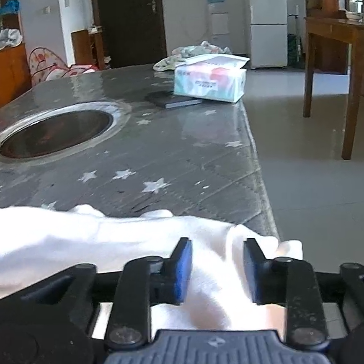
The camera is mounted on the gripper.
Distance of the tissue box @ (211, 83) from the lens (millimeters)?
544
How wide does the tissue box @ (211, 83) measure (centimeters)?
8.5
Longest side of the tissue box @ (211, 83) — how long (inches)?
5.2
